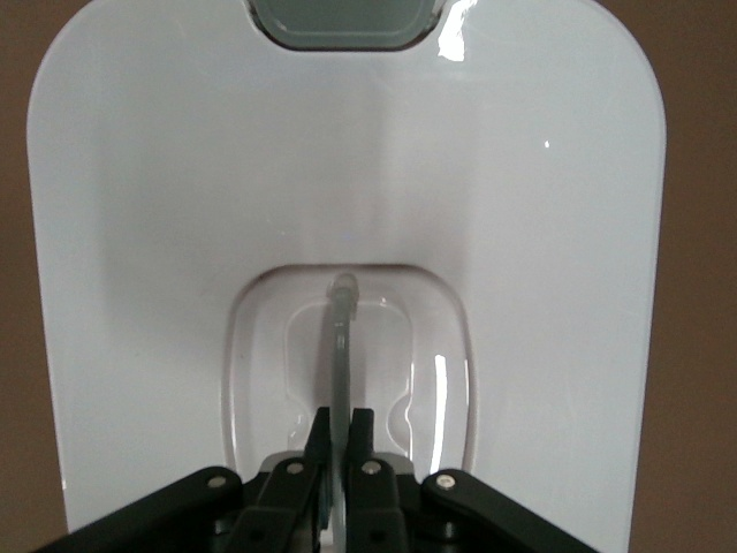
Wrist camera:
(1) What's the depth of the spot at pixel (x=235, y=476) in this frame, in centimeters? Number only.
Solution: 11.4
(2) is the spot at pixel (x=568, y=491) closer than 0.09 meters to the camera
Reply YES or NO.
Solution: NO
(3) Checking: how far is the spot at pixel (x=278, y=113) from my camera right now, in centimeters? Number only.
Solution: 17.5
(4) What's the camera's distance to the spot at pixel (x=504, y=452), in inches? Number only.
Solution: 7.7
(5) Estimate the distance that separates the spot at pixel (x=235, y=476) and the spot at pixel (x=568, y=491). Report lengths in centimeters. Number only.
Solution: 15.6
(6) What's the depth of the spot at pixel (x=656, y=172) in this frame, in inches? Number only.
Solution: 6.8
